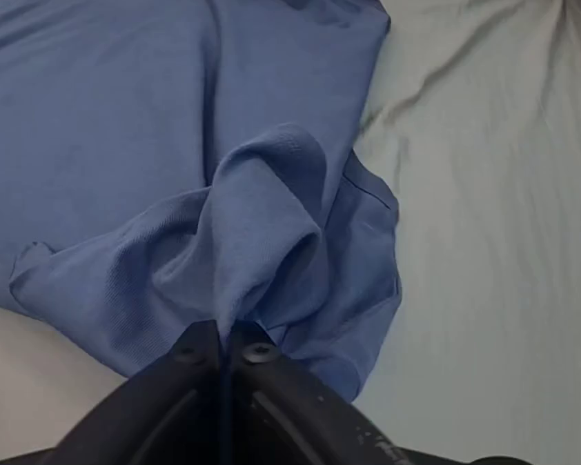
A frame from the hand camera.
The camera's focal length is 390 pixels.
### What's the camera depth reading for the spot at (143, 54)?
~31 cm

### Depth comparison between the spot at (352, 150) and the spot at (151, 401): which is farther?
the spot at (352, 150)

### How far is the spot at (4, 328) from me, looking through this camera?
~18 cm

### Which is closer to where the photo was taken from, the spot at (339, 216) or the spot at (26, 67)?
the spot at (339, 216)

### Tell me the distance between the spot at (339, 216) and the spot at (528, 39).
~49 cm

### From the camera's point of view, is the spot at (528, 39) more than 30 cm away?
yes

